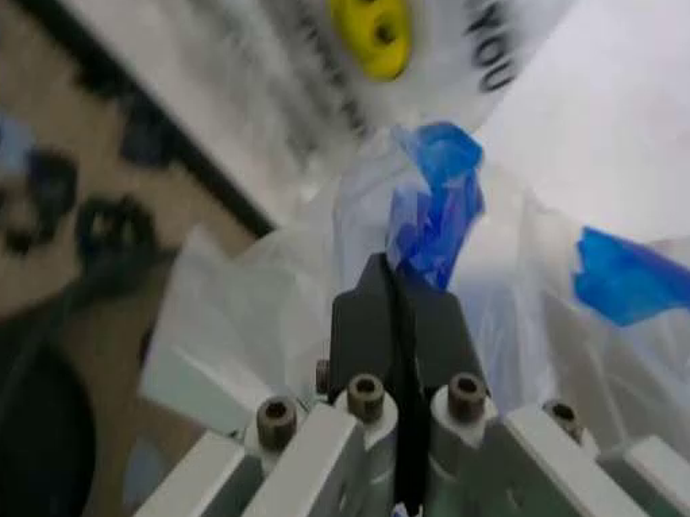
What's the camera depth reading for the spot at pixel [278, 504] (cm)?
6.4 centimetres.
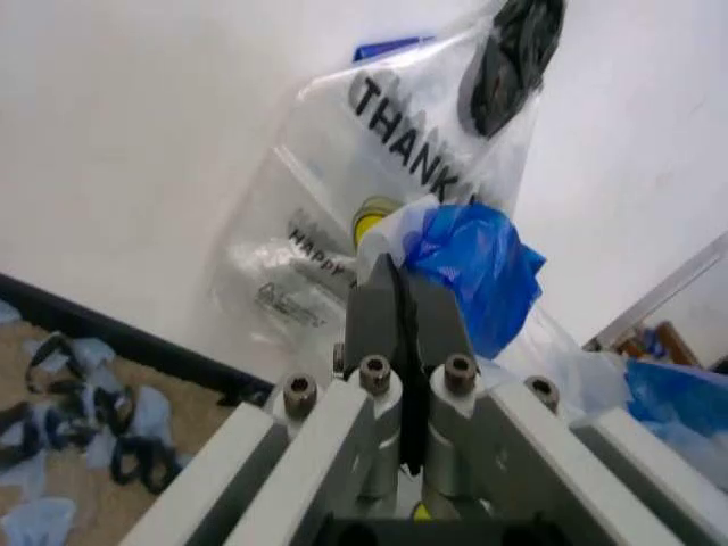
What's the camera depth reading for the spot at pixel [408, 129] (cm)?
37.6 centimetres.
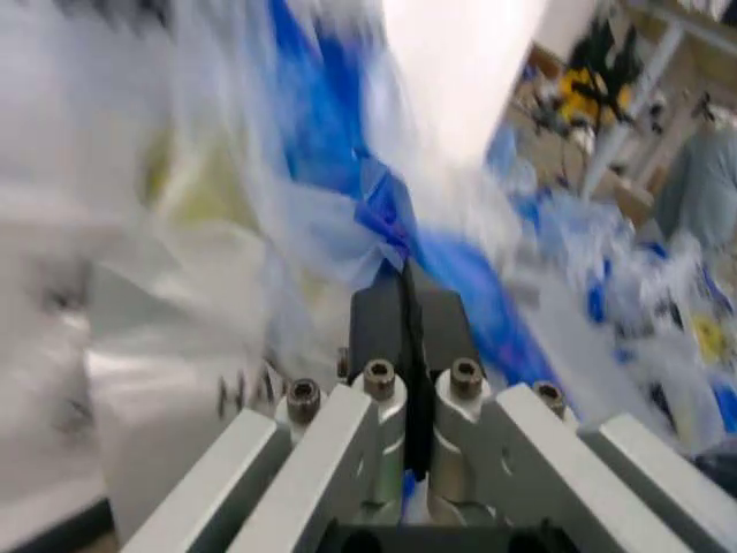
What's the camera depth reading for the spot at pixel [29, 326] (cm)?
21.0 centimetres.
